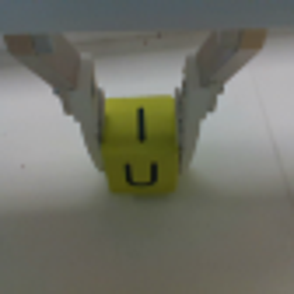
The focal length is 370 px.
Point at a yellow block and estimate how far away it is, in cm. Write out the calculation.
Location: (141, 148)
Edge pixels: (103, 143), (176, 143)
Size in the image = 176 − 103 = 73 px
Real size ≈ 3.5 cm
Distance from the camera = focal length × real size / size in the image = 370 × 3.5 / 73 = 17.7 cm
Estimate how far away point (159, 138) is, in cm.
17.5
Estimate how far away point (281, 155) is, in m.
0.202
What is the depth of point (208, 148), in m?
0.207
